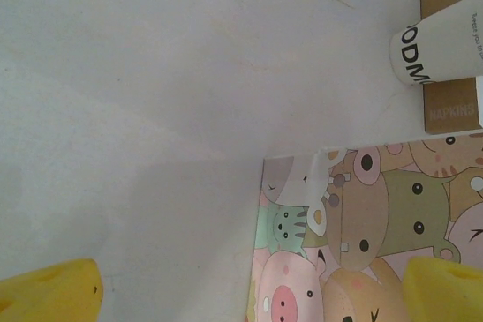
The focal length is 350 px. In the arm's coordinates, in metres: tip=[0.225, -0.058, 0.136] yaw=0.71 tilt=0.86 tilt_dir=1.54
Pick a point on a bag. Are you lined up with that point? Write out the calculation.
Bag: at (449, 104)
Spot straight below the gripper: (113, 236)
Error right in the picture ≈ 0.353 m
Error up in the picture ≈ 0.121 m
Picture right, in the arm's axes = (cos(yaw), sin(yaw)) = (cos(0.71), sin(0.71)) = (0.758, 0.652)
Picture up, in the arm's axes = (-sin(yaw), cos(yaw)) = (-0.652, 0.758)
Move = error right · picture right + error up · picture up = 0.353 · (0.758, 0.652) + 0.121 · (-0.652, 0.758) = (0.189, 0.322) m
New position = tip + move = (0.225, -0.058) + (0.189, 0.322) = (0.414, 0.264) m
Length of the move = √(0.189² + 0.322²) = 0.373 m
Lined up (within 0.02 m)? 0.373 ≥ 0.02, so no
